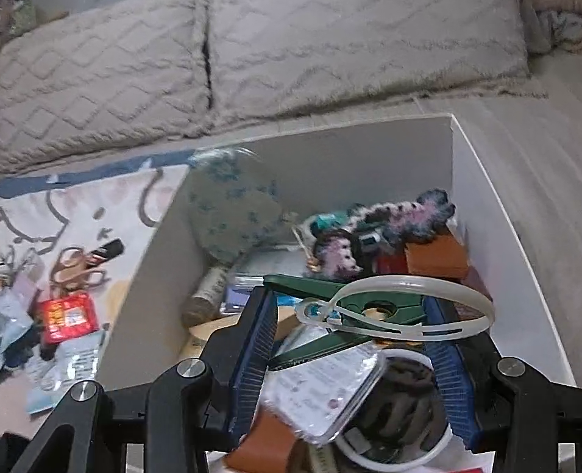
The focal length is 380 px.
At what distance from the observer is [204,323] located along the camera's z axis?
30.1cm

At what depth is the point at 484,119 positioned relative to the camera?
21.22 inches

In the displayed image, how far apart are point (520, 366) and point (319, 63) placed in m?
0.683

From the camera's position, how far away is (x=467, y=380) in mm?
74

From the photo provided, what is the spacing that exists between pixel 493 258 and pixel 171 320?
25.8cm

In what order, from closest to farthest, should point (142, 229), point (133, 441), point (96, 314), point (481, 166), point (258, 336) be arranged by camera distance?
point (133, 441) < point (258, 336) < point (481, 166) < point (96, 314) < point (142, 229)

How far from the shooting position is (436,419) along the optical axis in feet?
0.666

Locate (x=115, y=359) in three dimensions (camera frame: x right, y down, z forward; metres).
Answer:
(-0.118, 0.083, 0.222)

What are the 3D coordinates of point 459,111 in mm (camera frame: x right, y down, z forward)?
(287, -213, 574)

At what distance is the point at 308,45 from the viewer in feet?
2.152

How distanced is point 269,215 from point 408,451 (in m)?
0.237

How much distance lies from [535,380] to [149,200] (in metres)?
0.536

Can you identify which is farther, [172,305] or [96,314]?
[96,314]

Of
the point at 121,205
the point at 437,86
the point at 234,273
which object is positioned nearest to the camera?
the point at 234,273

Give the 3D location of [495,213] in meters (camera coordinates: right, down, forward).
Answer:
(0.140, -0.014, 0.232)

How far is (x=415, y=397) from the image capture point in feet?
0.692

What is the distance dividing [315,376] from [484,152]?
1.355ft

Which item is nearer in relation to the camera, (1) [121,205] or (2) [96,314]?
(2) [96,314]

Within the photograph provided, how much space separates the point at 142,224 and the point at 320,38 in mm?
468

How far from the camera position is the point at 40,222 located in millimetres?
574

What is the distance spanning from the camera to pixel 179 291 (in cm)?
32.1

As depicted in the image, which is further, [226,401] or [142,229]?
[142,229]

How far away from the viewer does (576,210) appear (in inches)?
13.68
